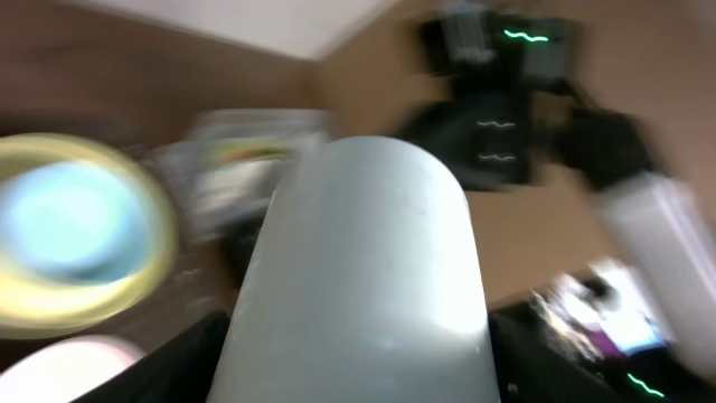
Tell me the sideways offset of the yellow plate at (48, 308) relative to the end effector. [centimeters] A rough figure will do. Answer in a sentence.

The lateral move that lines the hand up with the yellow plate at (48, 308) is 27cm left.

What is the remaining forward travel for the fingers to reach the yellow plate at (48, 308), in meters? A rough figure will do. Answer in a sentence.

The yellow plate at (48, 308) lies ahead of the gripper tips, along the gripper axis, by 0.17m.

